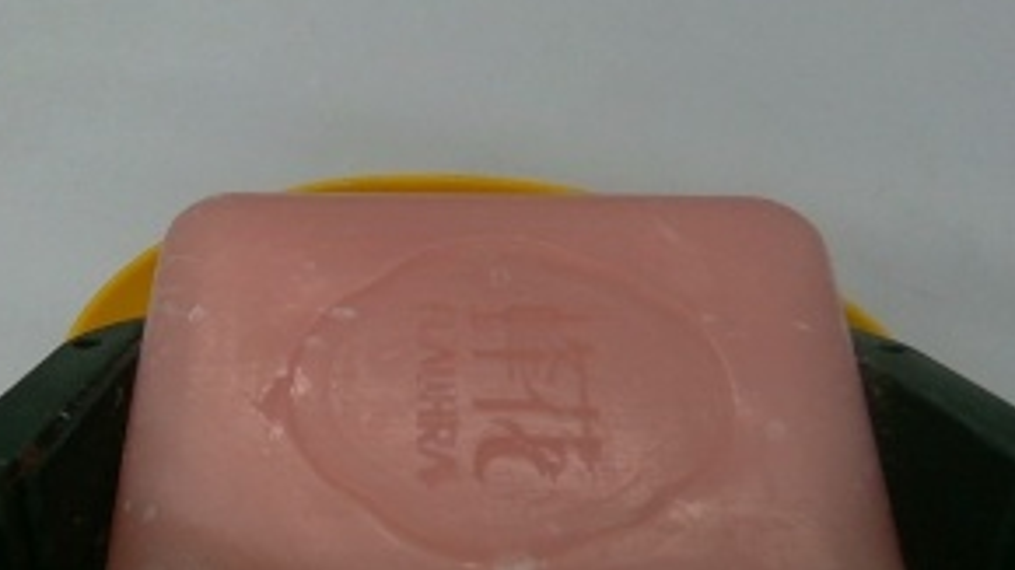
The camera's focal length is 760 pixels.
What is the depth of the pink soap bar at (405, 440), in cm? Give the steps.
True span ~ 7.3 cm
Endpoints: (131, 440), (869, 440)
Apparent span = 869 - 131 = 738 px
Distance = focal length * true span / apparent span = 760 * 7.3 / 738 = 7.5 cm
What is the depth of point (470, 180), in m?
0.171
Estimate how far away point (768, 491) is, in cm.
7.0
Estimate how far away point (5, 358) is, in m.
0.179
